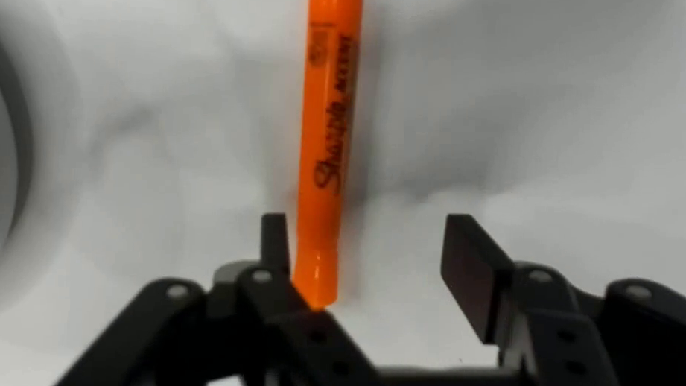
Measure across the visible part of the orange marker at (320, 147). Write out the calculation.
Real size: about 1.7 cm
Endpoints: (300, 146), (348, 149)
Apparent size = sqrt((348 - 300)^2 + (149 - 146)^2) = 48 px
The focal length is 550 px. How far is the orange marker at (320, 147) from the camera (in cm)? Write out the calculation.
Distance from the camera = focal length * real size / apparent size = 550 * 1.7 / 48 = 19.5 cm
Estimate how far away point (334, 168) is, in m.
0.192
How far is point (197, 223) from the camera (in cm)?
23.1
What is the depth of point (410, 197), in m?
0.210
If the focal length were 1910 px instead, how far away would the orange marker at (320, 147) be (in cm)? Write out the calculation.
Distance from the camera = focal length * real size / apparent size = 1910 * 1.7 / 48 = 67.6 cm
